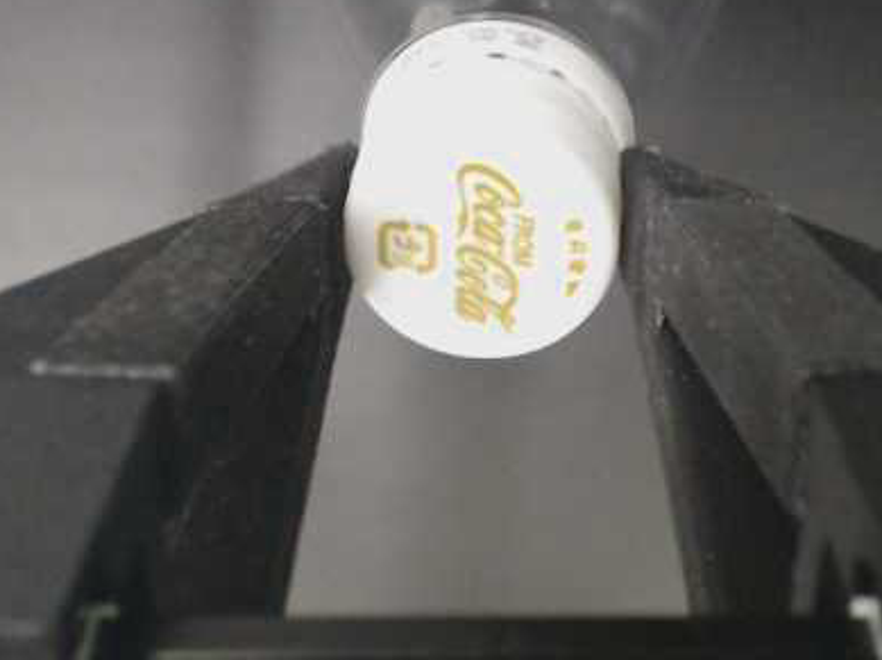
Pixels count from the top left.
1. How far does the camera sit from the bottle cap located at (495, 121)?
Options: 353mm | 172mm | 246mm | 120mm
172mm
2. I'm about to grab the bottle cap located at (495, 121). How wide is it?
Options: 53mm | 89mm | 149mm | 31mm
31mm
